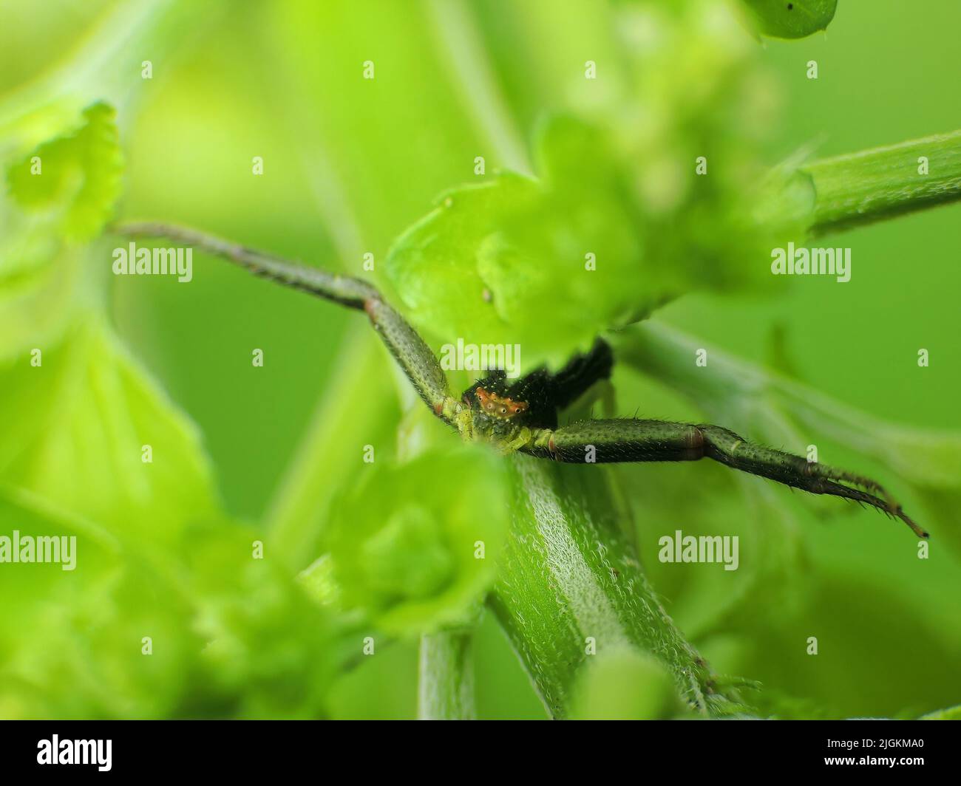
Q: I need the length of the spider at (541, 395).
A: about 1.7 centimetres
